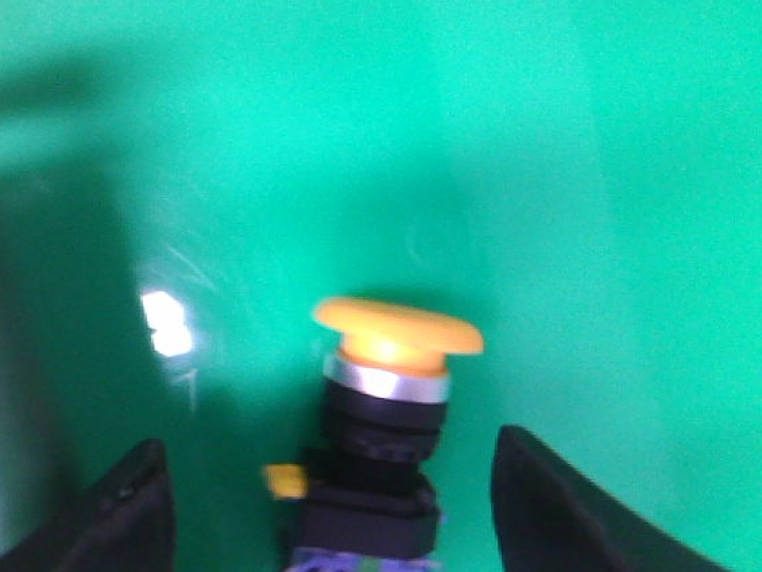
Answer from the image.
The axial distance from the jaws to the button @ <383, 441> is 2.6 cm.
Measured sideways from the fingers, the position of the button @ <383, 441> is 0.9 cm right.
